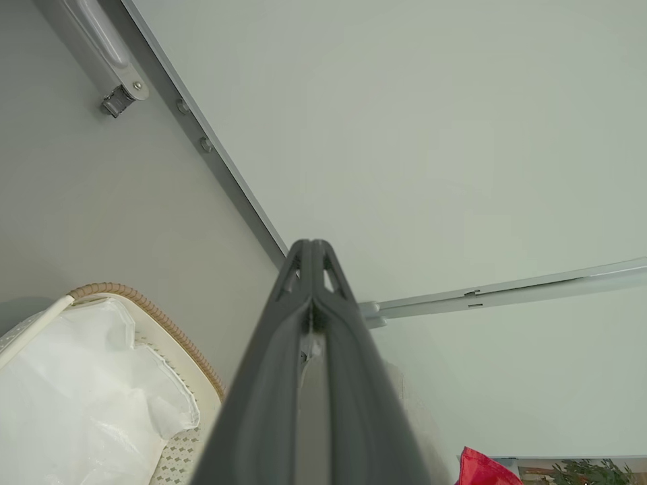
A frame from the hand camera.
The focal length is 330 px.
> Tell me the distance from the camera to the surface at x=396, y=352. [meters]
1.078
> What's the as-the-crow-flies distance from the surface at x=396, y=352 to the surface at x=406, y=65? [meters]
0.844
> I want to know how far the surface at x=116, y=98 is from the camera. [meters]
0.509
